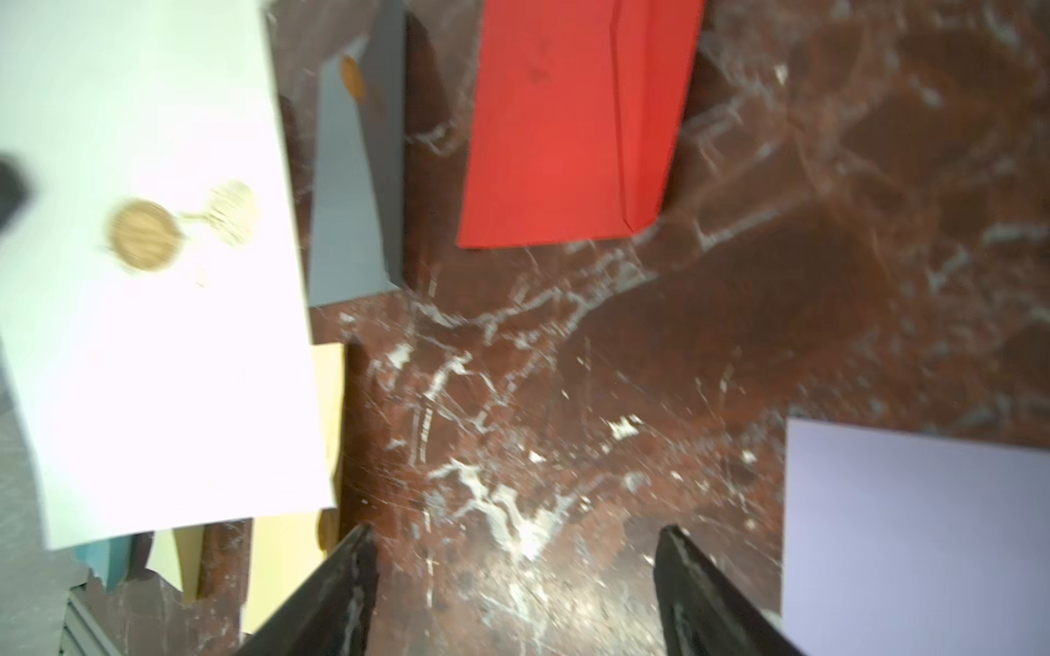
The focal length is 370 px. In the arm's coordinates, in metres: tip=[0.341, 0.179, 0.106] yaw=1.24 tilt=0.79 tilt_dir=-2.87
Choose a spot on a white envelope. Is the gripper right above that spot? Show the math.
White envelope: pixel (159, 340)
Spot straight below the gripper: (616, 472)
Error right in the picture ≈ -0.142 m
Error up in the picture ≈ 0.054 m
Picture right, in the arm's axes = (cos(yaw), sin(yaw)) = (cos(1.24), sin(1.24)) = (0.325, 0.946)
Picture up, in the arm's axes = (-sin(yaw), cos(yaw)) = (-0.946, 0.325)
Move = error right × picture right + error up × picture up = -0.142 × (0.325, 0.946) + 0.054 × (-0.946, 0.325) = (-0.097, -0.117) m
New position = tip + move = (0.341, 0.179) + (-0.097, -0.117) = (0.244, 0.062) m
Distance to move = √((-0.097)² + (-0.117)²) = 0.152 m
Lined up (within 0.02 m)? 0.152 ≥ 0.02, so no
